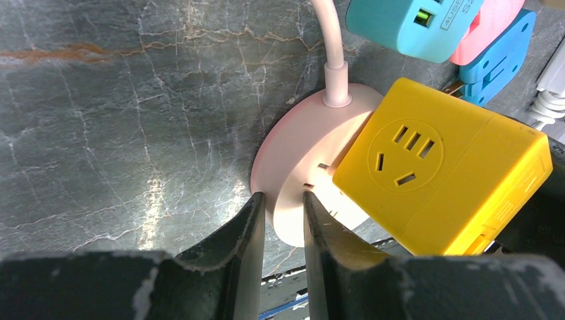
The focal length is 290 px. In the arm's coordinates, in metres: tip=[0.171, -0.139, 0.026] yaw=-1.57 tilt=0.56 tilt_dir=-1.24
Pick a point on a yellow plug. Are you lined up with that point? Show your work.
Yellow plug: at (444, 167)
Spot straight below the gripper: (283, 196)
Offset right in the picture ≈ 0.040 m
Offset up in the picture ≈ 0.040 m
Picture right, in the arm's axes = (cos(yaw), sin(yaw)) = (cos(-1.57), sin(-1.57)) = (0.001, -1.000)
Picture up, in the arm's axes = (-sin(yaw), cos(yaw)) = (1.000, 0.001)
Move = offset right * picture right + offset up * picture up = 0.040 * (0.001, -1.000) + 0.040 * (1.000, 0.001) = (0.040, -0.040) m
Target = tip + move = (0.171, -0.139) + (0.040, -0.040) = (0.211, -0.179) m
Distance to move = sqrt(0.040^2 + (-0.040)^2) = 0.057 m
Lined up (within 0.02 m)? 0.057 >= 0.02, so no
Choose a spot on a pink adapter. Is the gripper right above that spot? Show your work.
Pink adapter: at (503, 13)
Spot straight below the gripper: (283, 196)
Offset right in the picture ≈ 0.153 m
Offset up in the picture ≈ 0.067 m
Picture right, in the arm's axes = (cos(yaw), sin(yaw)) = (cos(-1.57), sin(-1.57)) = (0.001, -1.000)
Picture up, in the arm's axes = (-sin(yaw), cos(yaw)) = (1.000, 0.001)
Move = offset right * picture right + offset up * picture up = 0.153 * (0.001, -1.000) + 0.067 * (1.000, 0.001) = (0.067, -0.153) m
Target = tip + move = (0.171, -0.139) + (0.067, -0.153) = (0.238, -0.292) m
Distance to move = sqrt(0.067^2 + (-0.153)^2) = 0.167 m
Lined up (within 0.02 m)? 0.167 >= 0.02, so no
